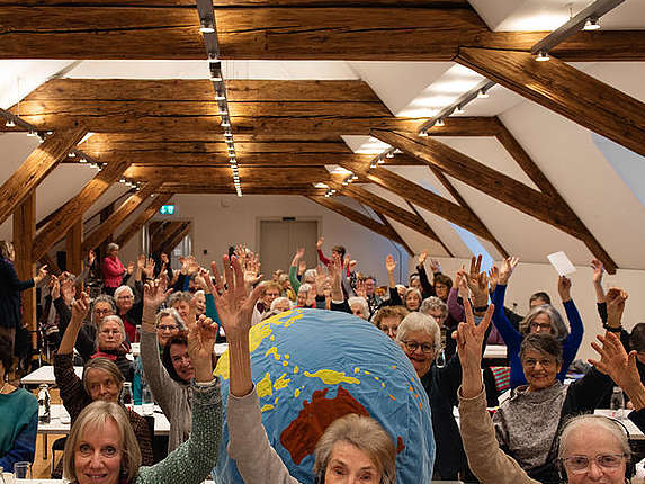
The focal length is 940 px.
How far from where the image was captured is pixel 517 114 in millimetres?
10335

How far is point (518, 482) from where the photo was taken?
300 centimetres

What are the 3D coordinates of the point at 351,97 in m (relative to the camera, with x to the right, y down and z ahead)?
(0.32, -1.65, 10.93)

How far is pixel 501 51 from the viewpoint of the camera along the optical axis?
22.2ft

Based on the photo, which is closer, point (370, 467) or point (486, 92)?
point (370, 467)

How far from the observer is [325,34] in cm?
653

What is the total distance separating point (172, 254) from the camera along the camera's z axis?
27.2 metres

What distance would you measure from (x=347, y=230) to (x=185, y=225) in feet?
15.2

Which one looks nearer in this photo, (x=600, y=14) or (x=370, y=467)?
(x=370, y=467)

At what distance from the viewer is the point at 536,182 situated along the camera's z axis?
11182 mm

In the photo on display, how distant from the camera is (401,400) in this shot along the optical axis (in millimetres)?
3247

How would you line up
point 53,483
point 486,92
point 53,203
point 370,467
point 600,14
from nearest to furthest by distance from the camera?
point 370,467 < point 53,483 < point 600,14 < point 486,92 < point 53,203

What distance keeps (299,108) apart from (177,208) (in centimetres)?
1621

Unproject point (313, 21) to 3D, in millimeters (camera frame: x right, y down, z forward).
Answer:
(-68, -1507, 6534)

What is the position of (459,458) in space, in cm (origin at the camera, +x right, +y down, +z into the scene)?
(69, 110, 480)

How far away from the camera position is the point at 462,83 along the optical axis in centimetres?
897

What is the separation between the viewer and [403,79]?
950 cm

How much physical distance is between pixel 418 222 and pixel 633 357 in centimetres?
1693

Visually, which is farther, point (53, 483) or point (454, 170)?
point (454, 170)

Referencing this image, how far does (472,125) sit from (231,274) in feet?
27.5

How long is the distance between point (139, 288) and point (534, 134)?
6057 mm

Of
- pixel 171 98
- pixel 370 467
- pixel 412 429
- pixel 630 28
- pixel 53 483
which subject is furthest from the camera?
pixel 171 98

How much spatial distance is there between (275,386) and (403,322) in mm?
1449
